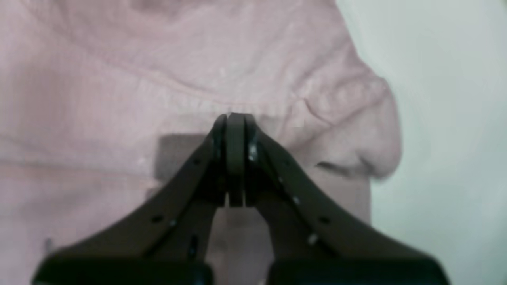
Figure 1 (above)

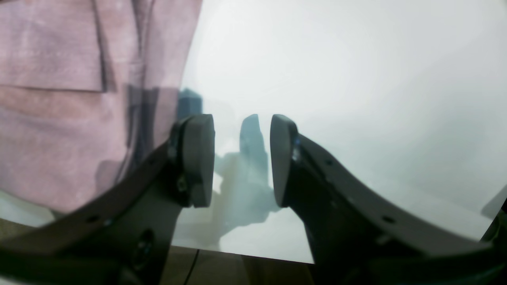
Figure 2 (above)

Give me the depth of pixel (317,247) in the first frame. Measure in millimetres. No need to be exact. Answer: 54 mm.
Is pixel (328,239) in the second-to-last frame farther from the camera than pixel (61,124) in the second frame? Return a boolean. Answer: False
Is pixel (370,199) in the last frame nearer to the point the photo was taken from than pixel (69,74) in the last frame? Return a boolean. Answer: True
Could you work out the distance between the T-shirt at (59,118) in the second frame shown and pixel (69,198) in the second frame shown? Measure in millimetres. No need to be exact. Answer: 47 mm.
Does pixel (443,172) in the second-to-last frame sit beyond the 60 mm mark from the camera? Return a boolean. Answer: True
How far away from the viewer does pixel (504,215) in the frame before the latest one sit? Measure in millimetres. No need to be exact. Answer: 158 mm.
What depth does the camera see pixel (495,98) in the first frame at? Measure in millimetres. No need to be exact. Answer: 145 mm.
